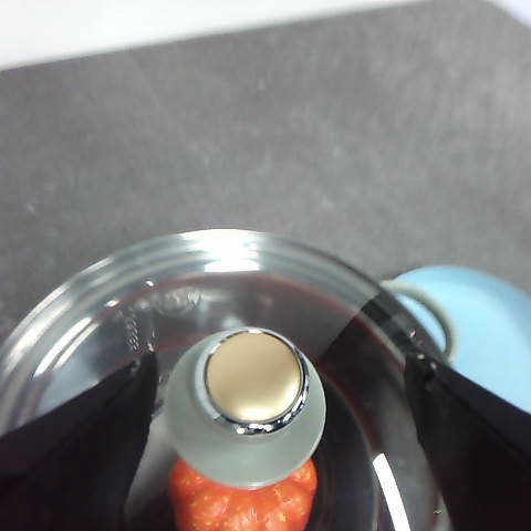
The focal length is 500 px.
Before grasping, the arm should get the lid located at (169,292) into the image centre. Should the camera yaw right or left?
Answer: Left.
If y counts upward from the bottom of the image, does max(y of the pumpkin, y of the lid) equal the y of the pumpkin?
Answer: No.
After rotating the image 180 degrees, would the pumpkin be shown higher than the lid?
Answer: Yes.
